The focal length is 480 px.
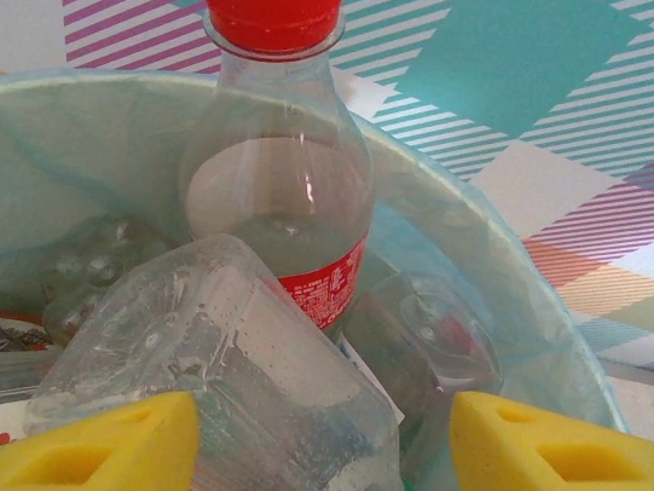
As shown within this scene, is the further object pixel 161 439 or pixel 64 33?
pixel 64 33

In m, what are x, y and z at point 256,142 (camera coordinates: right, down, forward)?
(-0.020, -0.030, 0.136)

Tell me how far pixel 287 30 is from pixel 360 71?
0.537 feet

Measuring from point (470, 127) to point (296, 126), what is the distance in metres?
0.184

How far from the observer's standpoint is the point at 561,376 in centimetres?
18.4

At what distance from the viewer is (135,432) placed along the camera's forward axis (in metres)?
0.073

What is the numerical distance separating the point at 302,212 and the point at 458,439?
8.0 cm

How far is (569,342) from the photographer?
0.602 feet

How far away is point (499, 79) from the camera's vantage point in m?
0.254

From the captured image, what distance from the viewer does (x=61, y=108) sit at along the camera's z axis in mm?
141

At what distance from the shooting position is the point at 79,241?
0.620 feet

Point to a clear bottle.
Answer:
(230, 357)

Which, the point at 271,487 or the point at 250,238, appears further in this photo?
the point at 250,238

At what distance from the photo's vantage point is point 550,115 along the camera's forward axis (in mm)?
274

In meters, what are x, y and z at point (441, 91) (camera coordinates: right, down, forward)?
(0.064, -0.086, 0.264)

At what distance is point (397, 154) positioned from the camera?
0.576 feet

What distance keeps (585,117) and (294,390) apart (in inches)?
9.57

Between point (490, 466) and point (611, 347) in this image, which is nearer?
point (490, 466)
